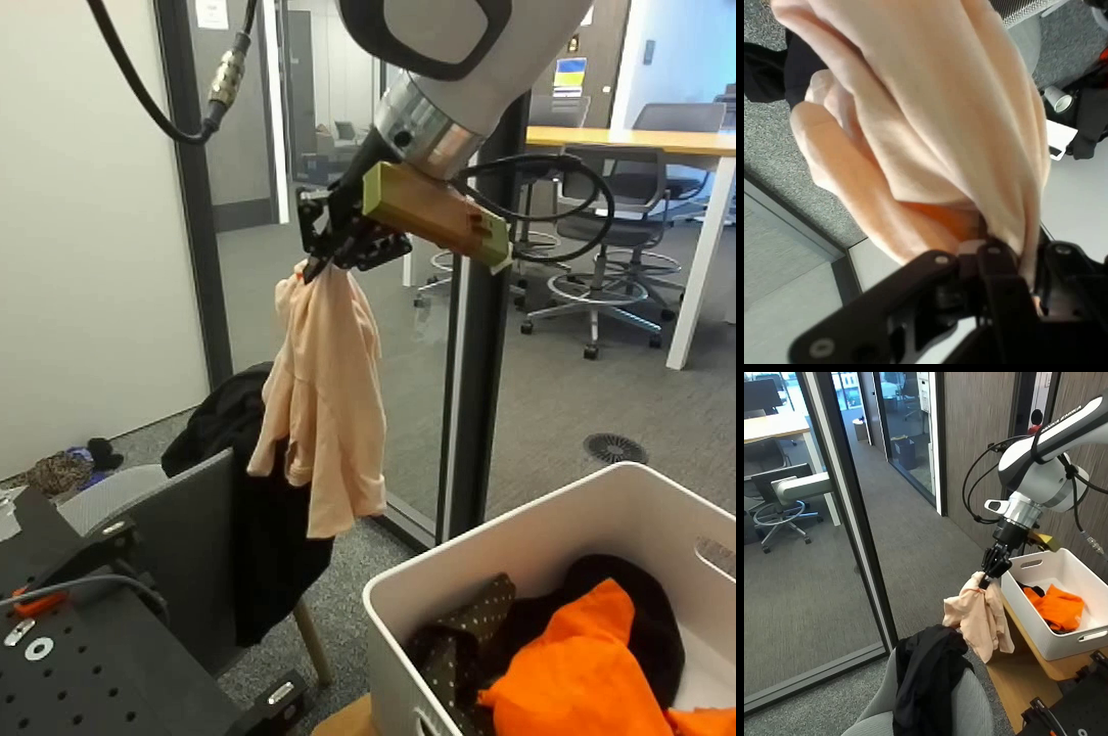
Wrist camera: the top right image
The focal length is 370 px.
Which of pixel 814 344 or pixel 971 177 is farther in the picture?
pixel 971 177

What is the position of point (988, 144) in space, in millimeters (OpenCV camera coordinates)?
(24, -14, 138)

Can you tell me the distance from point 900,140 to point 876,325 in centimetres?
7.7

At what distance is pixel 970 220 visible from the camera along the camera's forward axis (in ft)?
0.500

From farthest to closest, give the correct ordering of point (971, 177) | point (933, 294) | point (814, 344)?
1. point (971, 177)
2. point (933, 294)
3. point (814, 344)

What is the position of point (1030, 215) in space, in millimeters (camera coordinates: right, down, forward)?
(39, 13, 137)

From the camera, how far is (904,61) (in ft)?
0.452

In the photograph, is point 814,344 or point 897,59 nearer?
point 814,344

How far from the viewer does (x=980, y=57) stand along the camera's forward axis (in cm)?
14.0

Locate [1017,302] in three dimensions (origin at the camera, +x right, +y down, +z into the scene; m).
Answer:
(0.023, 0.030, 0.092)

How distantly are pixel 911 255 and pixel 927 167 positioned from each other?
39 mm

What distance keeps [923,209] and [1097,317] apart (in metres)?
0.084

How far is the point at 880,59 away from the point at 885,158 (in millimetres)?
38

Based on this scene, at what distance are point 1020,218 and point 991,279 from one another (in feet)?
0.132

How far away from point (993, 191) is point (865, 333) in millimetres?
70

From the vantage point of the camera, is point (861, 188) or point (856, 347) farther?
point (861, 188)

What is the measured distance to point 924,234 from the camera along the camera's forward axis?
0.154 metres

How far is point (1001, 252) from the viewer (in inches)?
4.96

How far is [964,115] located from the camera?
138mm

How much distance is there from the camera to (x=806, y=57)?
36.0 centimetres

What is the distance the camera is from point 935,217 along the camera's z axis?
6.11 inches

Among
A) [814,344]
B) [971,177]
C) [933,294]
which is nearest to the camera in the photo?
[814,344]

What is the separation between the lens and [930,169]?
147mm
